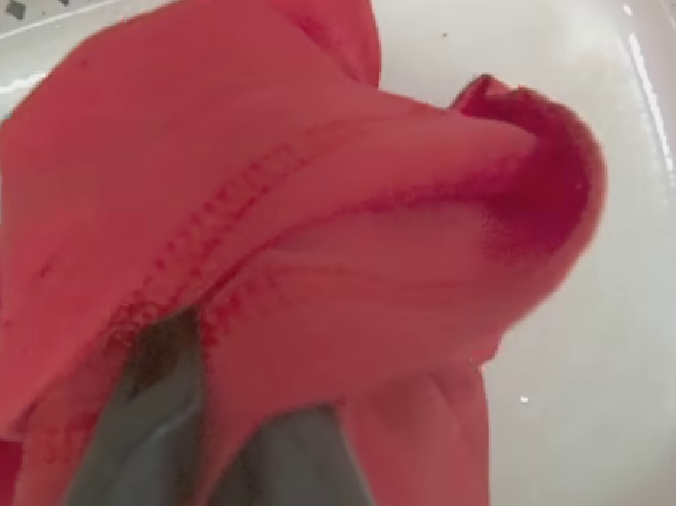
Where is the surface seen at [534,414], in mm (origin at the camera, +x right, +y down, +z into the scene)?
(64, 54, 248)

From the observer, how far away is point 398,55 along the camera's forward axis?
0.733 feet

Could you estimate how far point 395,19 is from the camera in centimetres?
22.2

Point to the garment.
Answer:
(298, 182)

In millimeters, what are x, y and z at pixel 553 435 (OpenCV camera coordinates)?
(70, 61, 250)

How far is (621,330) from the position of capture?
0.25 m

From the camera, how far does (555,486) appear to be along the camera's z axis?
249 millimetres

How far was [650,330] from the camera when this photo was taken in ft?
0.83

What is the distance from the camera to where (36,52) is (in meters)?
0.20

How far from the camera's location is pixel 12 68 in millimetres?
197

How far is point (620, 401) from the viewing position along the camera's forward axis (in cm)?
25.4
